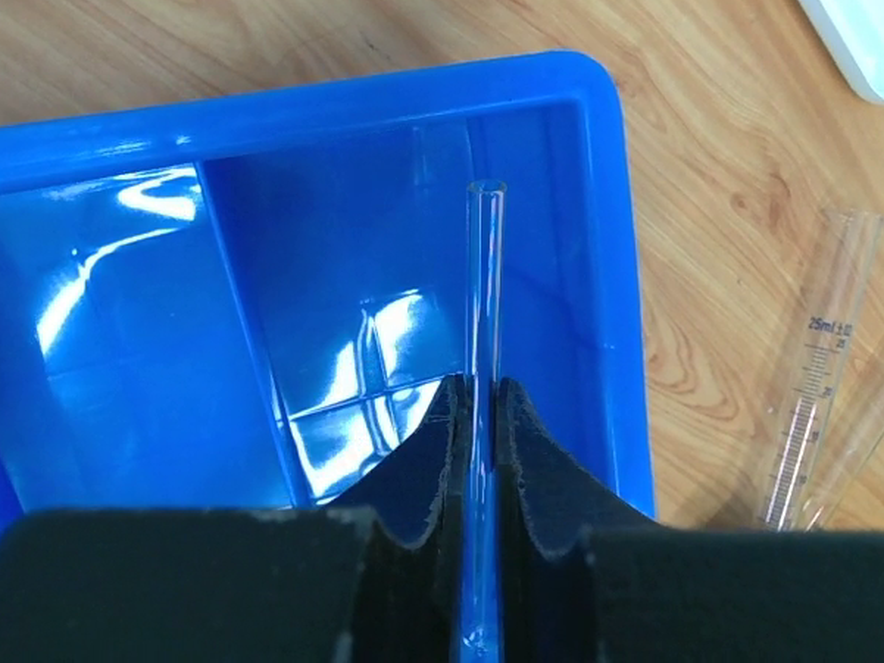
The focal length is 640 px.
What's the horizontal offset of the blue tray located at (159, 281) from the tool tip in this view? In cm, please.
10.0 cm left
Estimate the camera's range to the blue tray. In cm, please.
~19.4 cm
